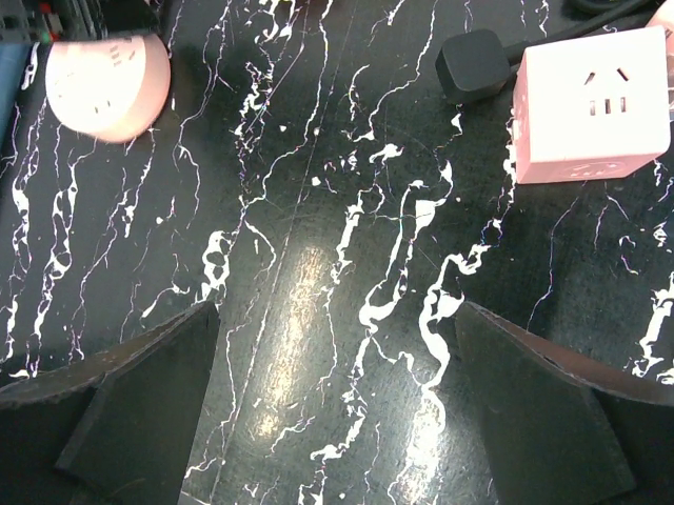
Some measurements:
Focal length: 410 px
Estimate the offset from the camera to the black plug in inches, expressed along x right, y down, z forward. 2.9, -4.3, 9.1
Tell me where the white cube socket is, measured from the fingertips: x, y, z in inches, camera axes x right, y down, z forward. 4.7, -3.7, 1.7
